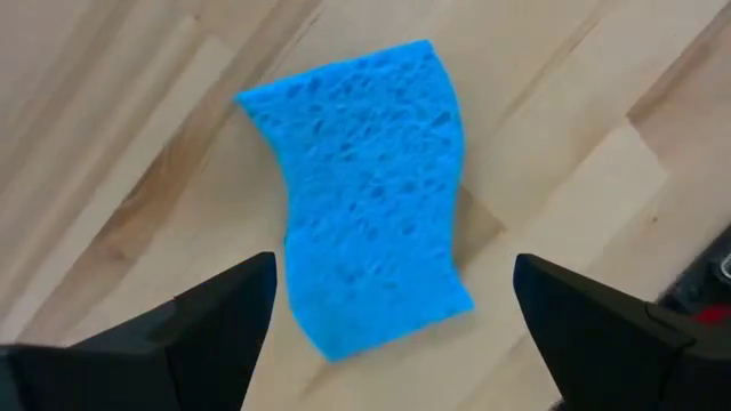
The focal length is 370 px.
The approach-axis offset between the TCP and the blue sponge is 2.9 cm.
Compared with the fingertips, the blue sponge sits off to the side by 0.9 cm to the left.
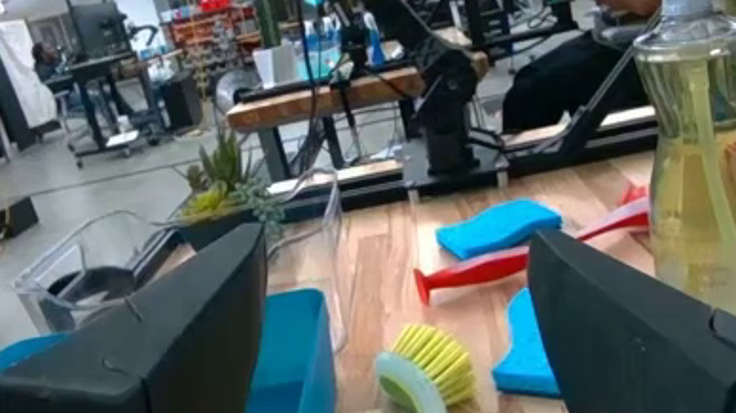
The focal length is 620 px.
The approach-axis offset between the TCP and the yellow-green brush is 22.4 cm.
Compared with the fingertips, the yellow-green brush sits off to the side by 3.6 cm to the right.
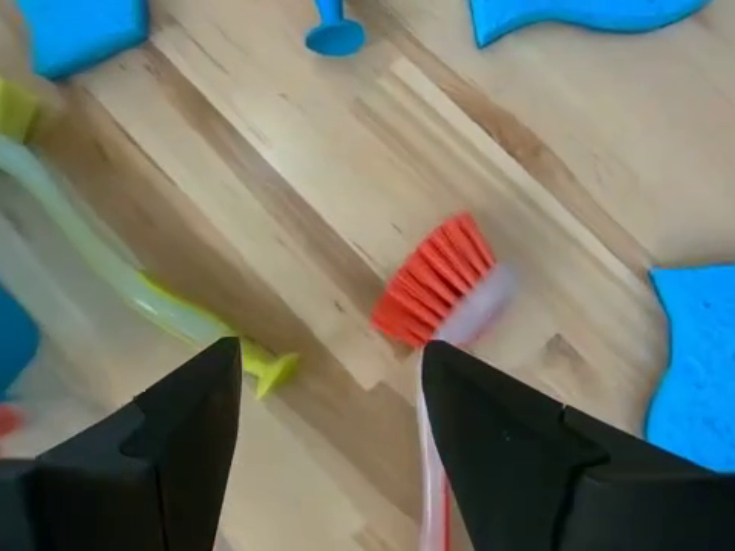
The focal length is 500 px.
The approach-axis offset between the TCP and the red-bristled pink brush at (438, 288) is 11.0 cm.
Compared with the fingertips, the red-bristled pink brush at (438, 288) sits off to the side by 5.3 cm to the right.
